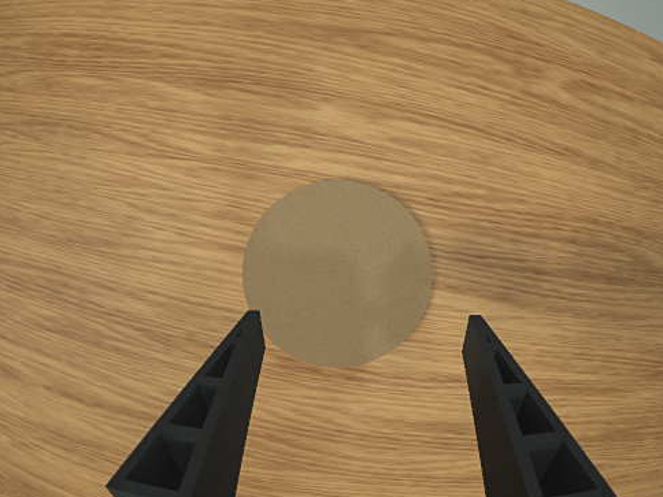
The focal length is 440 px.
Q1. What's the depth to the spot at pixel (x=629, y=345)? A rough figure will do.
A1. 10 inches

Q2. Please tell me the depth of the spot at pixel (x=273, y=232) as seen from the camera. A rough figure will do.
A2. 9 inches

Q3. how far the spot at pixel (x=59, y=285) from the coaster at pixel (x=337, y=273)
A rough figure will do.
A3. 7 inches

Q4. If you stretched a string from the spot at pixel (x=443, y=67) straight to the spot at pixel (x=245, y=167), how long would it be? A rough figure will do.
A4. 5 inches

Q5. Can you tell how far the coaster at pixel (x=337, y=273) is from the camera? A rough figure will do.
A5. 9 inches

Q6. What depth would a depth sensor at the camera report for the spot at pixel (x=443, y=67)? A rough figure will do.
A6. 9 inches

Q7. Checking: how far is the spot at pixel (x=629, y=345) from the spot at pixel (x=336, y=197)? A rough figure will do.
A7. 9 inches

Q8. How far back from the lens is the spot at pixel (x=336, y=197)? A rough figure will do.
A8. 9 inches

